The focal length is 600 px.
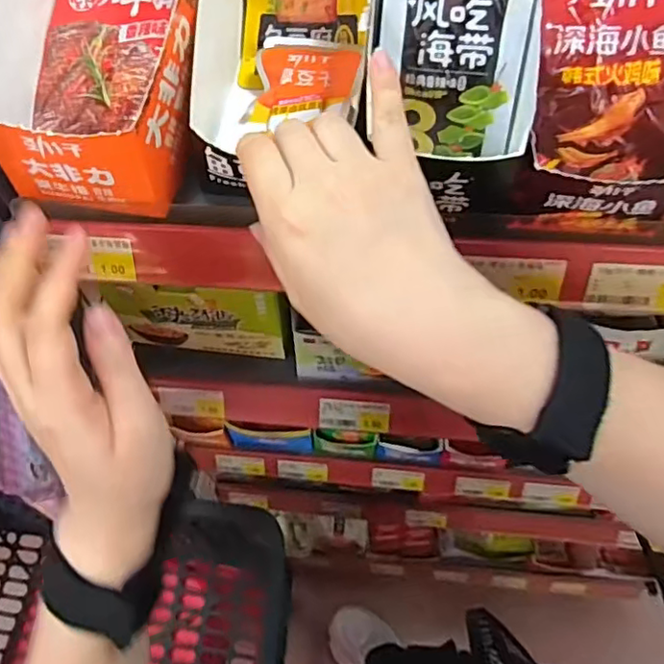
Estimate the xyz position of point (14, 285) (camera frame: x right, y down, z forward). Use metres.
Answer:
(-0.134, -0.021, 0.242)

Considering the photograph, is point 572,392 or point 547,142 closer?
point 572,392

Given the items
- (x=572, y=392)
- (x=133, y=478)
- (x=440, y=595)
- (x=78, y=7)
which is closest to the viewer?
(x=572, y=392)

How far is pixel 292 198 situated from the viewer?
243 mm

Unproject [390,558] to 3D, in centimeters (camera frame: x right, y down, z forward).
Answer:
(9.9, 39.5, 128.1)

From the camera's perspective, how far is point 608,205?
0.959ft

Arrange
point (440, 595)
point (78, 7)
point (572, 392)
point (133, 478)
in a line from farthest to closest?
point (440, 595) > point (78, 7) > point (133, 478) > point (572, 392)

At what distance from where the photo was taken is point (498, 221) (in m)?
0.32

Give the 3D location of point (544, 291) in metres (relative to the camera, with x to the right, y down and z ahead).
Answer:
(0.112, -0.028, 0.340)

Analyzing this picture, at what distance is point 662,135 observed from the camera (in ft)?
0.95

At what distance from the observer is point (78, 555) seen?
298mm

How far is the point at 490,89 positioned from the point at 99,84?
0.21 metres

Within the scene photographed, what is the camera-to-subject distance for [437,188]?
0.29 meters

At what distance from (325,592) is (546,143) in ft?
3.86

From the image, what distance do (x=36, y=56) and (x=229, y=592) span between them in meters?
0.78

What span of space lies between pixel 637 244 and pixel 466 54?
131 mm

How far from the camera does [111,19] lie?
301mm

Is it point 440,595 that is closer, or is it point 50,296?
point 50,296

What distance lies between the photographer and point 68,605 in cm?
29.8

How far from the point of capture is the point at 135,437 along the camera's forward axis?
0.892 feet

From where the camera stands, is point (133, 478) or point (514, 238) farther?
point (514, 238)

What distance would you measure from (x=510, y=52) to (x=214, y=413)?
0.41m

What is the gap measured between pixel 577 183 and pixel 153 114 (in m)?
0.20
